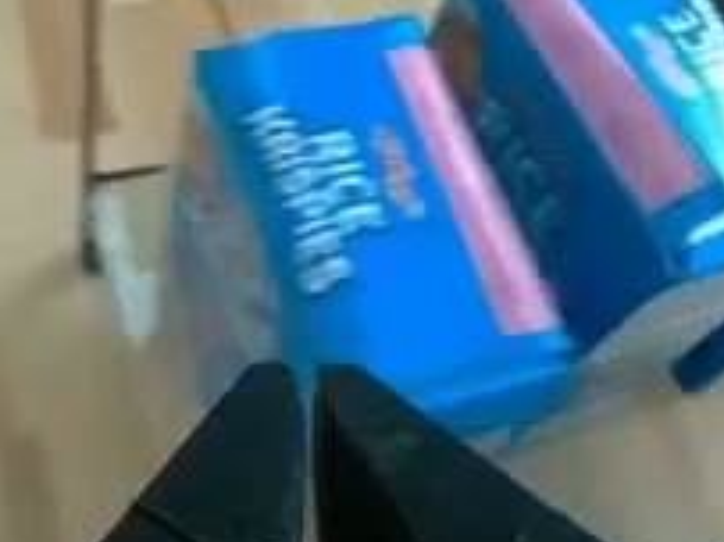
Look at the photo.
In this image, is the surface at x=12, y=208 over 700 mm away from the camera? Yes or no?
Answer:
no
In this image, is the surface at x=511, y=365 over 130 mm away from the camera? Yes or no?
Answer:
yes
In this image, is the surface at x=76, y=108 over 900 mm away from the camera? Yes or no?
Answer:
no
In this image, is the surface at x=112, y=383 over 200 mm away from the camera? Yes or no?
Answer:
yes
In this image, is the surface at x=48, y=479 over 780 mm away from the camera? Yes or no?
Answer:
no
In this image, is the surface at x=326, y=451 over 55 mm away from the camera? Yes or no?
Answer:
yes
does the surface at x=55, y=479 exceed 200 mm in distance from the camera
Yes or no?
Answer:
yes
